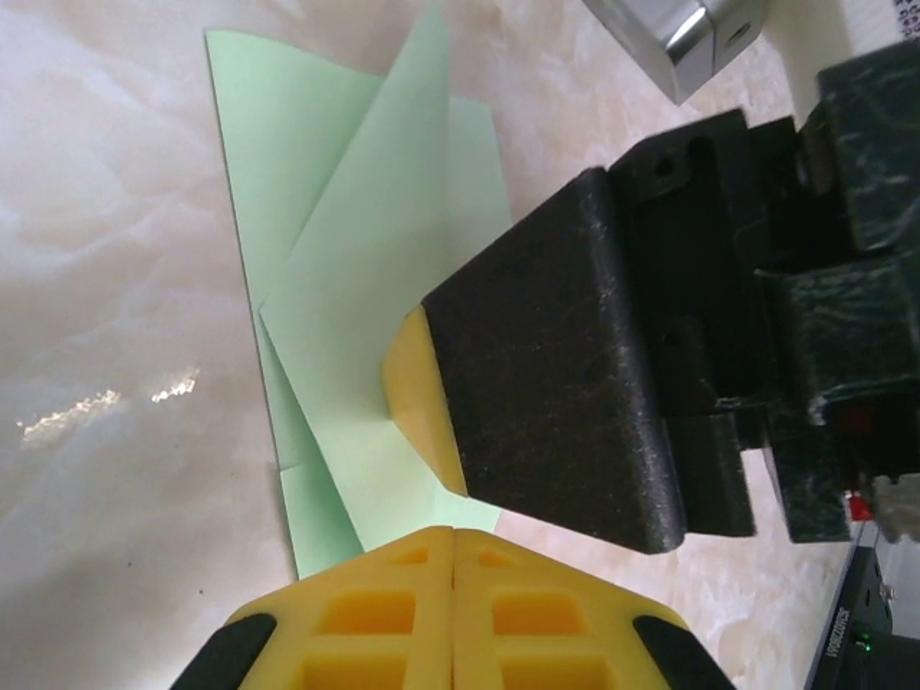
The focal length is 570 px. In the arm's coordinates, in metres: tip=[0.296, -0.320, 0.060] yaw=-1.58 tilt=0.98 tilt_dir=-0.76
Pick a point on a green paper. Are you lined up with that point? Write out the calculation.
Green paper: at (375, 247)
Spot straight below the gripper: (307, 531)
Gap right in the image ≈ 0.014 m
Gap up in the image ≈ 0.070 m
Image right, in the arm's axes = (cos(yaw), sin(yaw)) = (cos(-1.58), sin(-1.58)) = (-0.009, -1.000)
Image up, in the arm's axes = (-sin(yaw), cos(yaw)) = (1.000, -0.009)
Move = gap right * image right + gap up * image up = 0.014 * (-0.009, -1.000) + 0.070 * (1.000, -0.009) = (0.070, -0.015) m
Goal = tip + move = (0.296, -0.320) + (0.070, -0.015) = (0.366, -0.335) m
Distance to move = sqrt(0.070^2 + (-0.015)^2) = 0.072 m
Lined up (within 0.02 m)? 0.072 >= 0.02, so no
